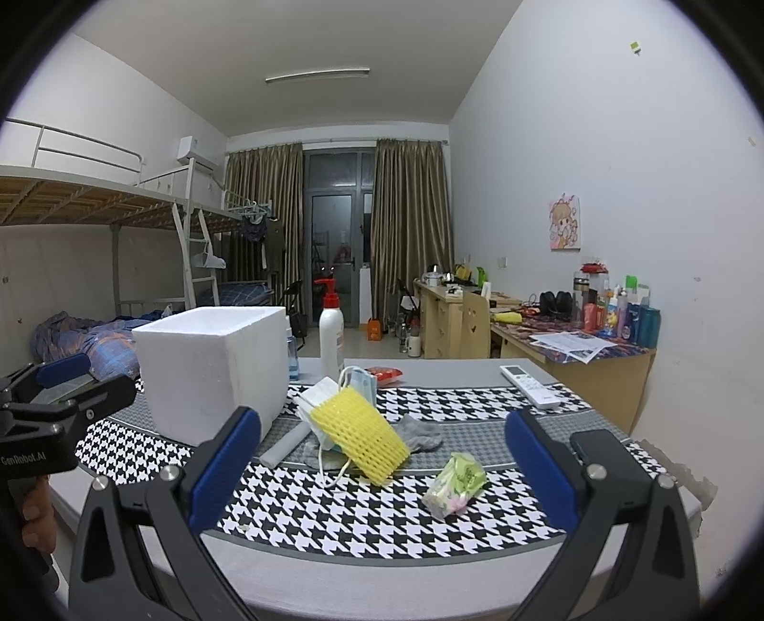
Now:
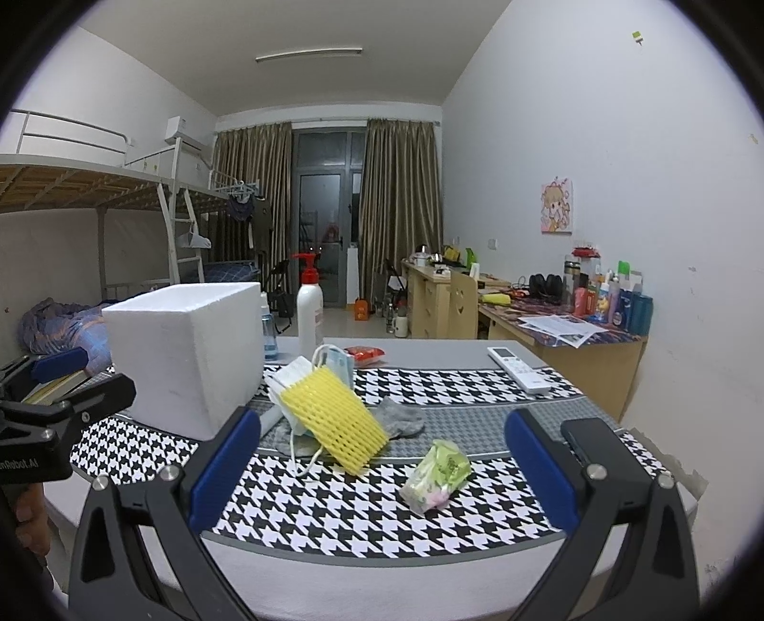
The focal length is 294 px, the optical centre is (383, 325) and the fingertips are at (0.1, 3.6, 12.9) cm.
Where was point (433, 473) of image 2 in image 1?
[452, 481]
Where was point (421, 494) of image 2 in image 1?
[442, 500]
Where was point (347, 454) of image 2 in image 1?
[373, 466]
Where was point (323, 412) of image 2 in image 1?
[351, 428]
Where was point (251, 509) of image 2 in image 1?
[284, 518]
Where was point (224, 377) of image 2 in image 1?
[253, 397]
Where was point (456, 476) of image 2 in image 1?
[473, 484]
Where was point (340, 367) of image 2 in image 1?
[363, 387]
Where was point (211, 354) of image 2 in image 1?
[242, 376]
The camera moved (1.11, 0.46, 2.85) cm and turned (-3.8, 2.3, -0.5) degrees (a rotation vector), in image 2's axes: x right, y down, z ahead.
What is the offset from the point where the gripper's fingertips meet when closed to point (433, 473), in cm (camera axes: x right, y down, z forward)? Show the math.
In image 1: (452, 481)
Lens distortion: too large to triangulate
Depth: about 23.4 cm
Right of the camera: about 4.4 cm
Down from the camera: about 13.1 cm
Offset = (right, down, depth) - fingertips = (4.4, 13.1, 23.4) - (0.1, 3.6, 12.9) = (4.3, 9.5, 10.5) cm
Between the fingers? no
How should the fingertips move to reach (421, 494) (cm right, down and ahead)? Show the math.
In image 1: (442, 500)
Lens distortion: too large to triangulate
Depth: about 21.8 cm
Right of the camera: about 3.3 cm
Down from the camera: about 14.3 cm
Offset = (right, down, depth) - fingertips = (3.3, 14.3, 21.8) - (0.1, 3.6, 12.9) = (3.2, 10.7, 8.9) cm
Between the fingers? no
